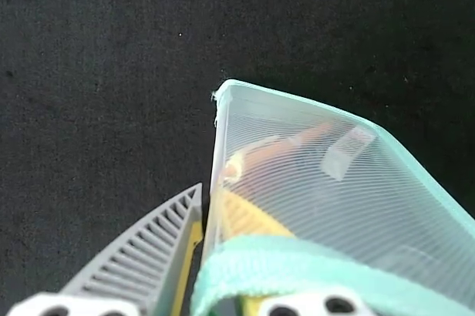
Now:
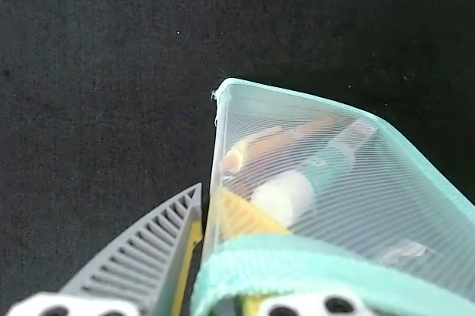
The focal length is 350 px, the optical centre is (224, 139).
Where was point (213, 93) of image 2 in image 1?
[214, 94]
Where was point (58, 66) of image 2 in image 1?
[61, 67]
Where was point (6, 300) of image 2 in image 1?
[7, 300]
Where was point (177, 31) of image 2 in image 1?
[179, 33]
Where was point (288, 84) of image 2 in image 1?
[289, 85]
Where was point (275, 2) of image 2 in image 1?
[276, 4]
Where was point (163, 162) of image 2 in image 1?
[164, 163]
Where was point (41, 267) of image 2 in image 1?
[42, 267]
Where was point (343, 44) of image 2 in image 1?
[344, 46]
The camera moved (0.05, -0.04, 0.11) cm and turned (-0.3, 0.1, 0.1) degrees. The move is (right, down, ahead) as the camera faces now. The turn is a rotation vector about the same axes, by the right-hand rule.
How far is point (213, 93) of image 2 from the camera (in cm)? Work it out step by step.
In image 1: (214, 94)
Lens distortion: small
Corrected for the turn = (214, 94) rotated by (0.3, -0.1, -0.1) degrees = (213, 92)
Disparity in y = 92 - 93 = -1 px, too small to triangulate
Depth ≈ 25.3 cm
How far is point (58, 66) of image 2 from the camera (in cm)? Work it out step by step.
In image 1: (61, 67)
Lens distortion: small
Corrected for the turn = (61, 67) rotated by (0.3, -0.1, -0.1) degrees = (60, 65)
Disparity in x = 60 - 58 = 2 px, too small to triangulate
Depth ≈ 25.3 cm
